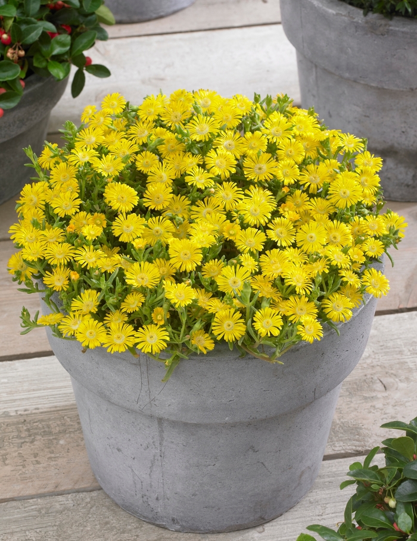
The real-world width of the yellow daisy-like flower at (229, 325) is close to 0.026 m.
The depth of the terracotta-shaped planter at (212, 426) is 0.872 m.
